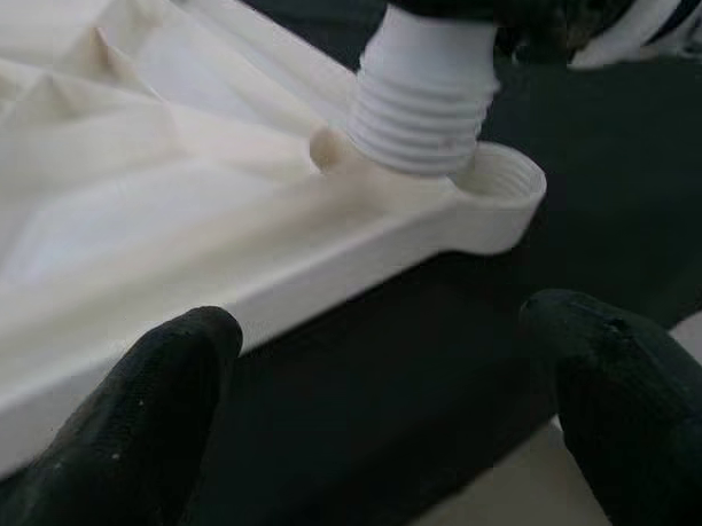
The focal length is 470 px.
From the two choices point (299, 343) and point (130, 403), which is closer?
point (130, 403)

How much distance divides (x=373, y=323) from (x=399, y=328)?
0.44 inches

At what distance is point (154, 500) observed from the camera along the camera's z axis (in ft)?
0.212

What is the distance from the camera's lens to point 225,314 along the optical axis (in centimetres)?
9.9

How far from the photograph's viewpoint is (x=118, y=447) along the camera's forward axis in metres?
0.060

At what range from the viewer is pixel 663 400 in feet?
0.208

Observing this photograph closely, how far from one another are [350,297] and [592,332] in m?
0.135

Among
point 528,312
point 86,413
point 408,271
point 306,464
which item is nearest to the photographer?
point 86,413

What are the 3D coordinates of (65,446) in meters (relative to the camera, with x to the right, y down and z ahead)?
(-0.036, 0.023, 0.060)

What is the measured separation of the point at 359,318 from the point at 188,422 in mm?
130

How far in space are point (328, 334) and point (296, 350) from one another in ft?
0.051

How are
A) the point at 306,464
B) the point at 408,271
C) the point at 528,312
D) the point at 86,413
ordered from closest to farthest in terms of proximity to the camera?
the point at 86,413 → the point at 528,312 → the point at 306,464 → the point at 408,271

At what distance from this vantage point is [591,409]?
7.5 cm

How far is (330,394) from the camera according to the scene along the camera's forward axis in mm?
177

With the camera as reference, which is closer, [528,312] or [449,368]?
[528,312]

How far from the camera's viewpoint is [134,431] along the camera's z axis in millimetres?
63

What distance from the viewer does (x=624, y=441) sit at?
0.068m

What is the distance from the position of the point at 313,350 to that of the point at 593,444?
124 mm

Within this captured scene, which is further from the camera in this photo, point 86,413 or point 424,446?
point 424,446

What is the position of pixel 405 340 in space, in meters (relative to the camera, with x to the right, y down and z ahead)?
(0.023, 0.032, 0.196)

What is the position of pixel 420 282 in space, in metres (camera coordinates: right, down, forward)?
(0.032, 0.009, 0.216)

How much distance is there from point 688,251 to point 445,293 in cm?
14.8

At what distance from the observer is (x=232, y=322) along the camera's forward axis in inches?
3.93
